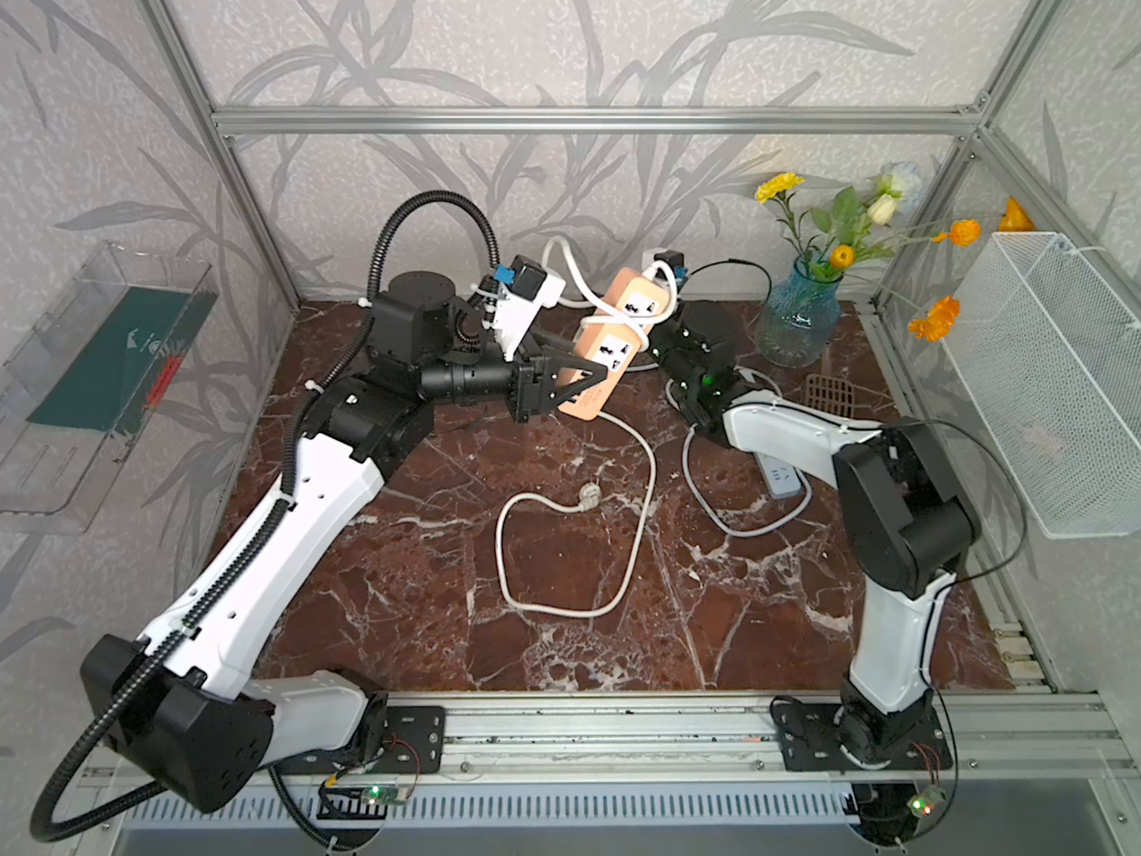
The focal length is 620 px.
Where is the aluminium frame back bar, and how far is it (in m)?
(929, 122), 0.962 m
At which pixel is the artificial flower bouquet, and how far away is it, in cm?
(831, 242), 101.8 cm
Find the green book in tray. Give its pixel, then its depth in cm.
(115, 377), 68.6 cm
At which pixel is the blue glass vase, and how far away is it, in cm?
(799, 318), 104.8 cm
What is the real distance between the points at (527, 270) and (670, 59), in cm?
55.2
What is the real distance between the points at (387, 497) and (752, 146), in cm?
82.3
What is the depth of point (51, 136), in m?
0.69
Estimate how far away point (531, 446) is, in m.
1.02
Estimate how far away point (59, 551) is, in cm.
70.3
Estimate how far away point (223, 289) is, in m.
1.04
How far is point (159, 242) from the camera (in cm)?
87.9
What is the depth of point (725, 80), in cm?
93.7
